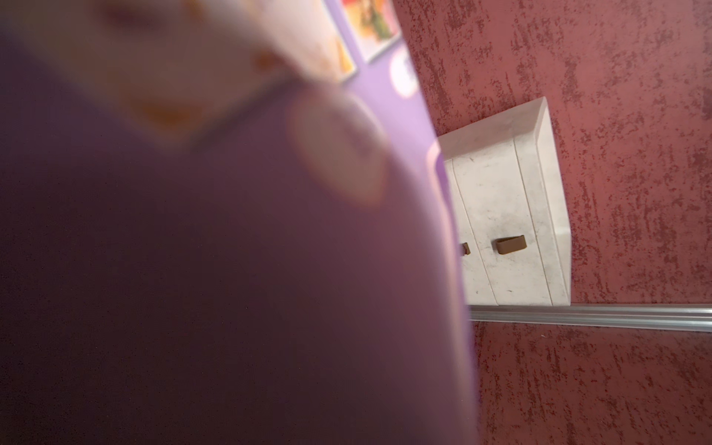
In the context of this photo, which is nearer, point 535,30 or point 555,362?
point 535,30

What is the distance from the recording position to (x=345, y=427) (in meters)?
0.045

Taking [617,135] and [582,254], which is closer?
[617,135]

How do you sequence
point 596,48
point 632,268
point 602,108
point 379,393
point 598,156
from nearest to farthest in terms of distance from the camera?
point 379,393 → point 596,48 → point 602,108 → point 598,156 → point 632,268

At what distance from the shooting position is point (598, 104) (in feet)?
1.355

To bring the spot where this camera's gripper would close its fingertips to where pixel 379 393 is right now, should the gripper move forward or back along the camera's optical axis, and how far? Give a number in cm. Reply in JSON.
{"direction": "back", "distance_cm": 2.4}

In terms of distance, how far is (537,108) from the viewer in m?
0.377

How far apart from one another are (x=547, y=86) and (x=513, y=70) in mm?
62

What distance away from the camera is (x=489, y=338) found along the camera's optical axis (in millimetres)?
625

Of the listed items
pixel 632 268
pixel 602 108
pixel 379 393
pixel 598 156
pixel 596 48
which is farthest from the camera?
pixel 632 268

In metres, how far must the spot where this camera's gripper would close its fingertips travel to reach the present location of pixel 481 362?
0.633

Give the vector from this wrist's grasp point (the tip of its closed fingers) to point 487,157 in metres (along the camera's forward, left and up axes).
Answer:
(0.240, -0.182, 0.126)

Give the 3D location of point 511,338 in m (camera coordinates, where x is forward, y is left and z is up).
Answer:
(0.600, -0.386, -0.270)

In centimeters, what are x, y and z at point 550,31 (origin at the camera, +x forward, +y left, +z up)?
(40.1, -32.1, 28.0)

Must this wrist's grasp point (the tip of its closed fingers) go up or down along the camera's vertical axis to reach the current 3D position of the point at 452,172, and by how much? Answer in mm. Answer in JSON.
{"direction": "up", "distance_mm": 112}

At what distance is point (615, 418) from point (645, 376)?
0.329 feet

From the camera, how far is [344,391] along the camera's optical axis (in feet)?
0.151

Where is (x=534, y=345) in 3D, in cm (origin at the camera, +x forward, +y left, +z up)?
(56.3, -41.4, -26.9)

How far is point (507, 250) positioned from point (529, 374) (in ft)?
1.087

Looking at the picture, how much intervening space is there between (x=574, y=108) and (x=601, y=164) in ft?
0.354

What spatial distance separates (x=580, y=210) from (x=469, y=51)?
36.0 cm

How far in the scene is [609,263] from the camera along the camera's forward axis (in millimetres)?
507

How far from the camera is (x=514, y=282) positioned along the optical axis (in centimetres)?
40.1

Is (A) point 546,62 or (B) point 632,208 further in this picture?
(B) point 632,208

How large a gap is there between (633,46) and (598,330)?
50.3cm

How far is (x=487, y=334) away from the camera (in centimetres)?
63.4

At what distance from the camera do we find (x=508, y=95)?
18.28 inches
